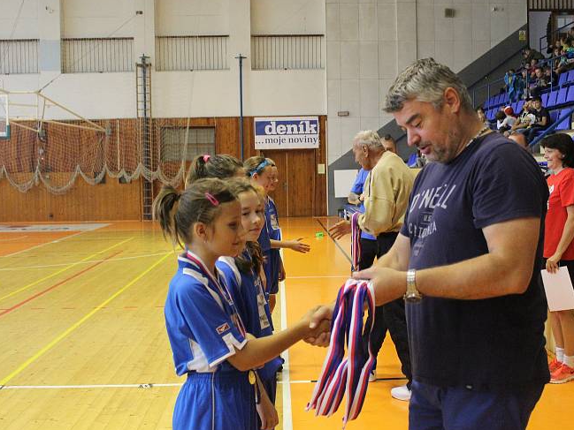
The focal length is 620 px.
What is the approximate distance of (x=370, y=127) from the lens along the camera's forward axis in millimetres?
18892

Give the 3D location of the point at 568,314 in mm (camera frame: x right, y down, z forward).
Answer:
(1949, 693, 4246)

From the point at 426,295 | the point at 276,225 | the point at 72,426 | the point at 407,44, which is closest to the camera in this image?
the point at 426,295

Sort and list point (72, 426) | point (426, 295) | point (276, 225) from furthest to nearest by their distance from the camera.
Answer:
point (276, 225) → point (72, 426) → point (426, 295)

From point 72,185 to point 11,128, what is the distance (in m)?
2.55

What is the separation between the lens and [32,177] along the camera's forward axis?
1933cm

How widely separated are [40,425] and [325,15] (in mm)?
16949

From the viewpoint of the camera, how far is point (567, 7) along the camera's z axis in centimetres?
1890

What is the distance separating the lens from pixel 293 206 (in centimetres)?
1956

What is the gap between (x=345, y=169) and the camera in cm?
1905

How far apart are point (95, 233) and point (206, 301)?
577 inches

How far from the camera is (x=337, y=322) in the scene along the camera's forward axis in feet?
5.98

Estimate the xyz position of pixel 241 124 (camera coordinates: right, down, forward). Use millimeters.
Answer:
(-1405, -2763, 19034)

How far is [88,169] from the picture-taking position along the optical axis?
19.3 m

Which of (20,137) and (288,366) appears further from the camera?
(20,137)

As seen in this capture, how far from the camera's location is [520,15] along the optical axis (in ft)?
61.7

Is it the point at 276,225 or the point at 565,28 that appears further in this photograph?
the point at 565,28

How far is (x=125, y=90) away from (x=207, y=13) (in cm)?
344

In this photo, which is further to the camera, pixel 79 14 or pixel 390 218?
pixel 79 14

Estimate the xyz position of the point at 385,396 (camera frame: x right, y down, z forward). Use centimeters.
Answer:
(67, 125, 425)

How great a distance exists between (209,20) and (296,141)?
4569 millimetres

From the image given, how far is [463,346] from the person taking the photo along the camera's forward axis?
1753 millimetres

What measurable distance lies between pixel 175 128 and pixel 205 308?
1779 centimetres
